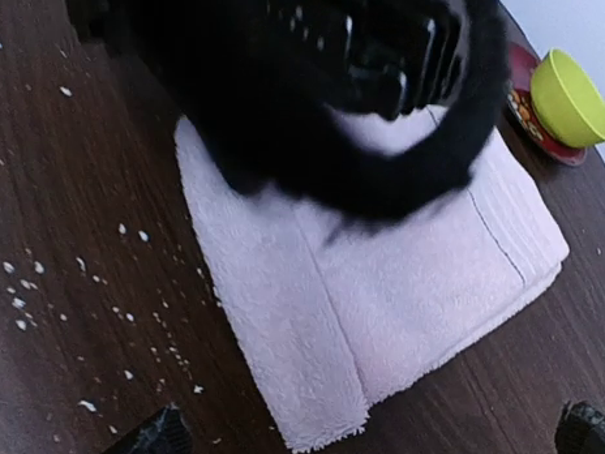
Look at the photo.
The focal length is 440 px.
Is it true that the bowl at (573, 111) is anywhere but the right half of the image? no
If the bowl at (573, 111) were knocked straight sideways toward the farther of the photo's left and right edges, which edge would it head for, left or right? left
